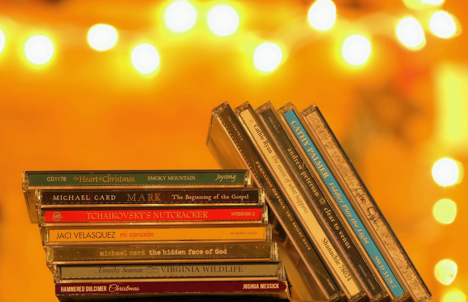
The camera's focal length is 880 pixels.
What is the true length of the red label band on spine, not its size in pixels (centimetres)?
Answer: 11.7
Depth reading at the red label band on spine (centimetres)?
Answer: 47.4
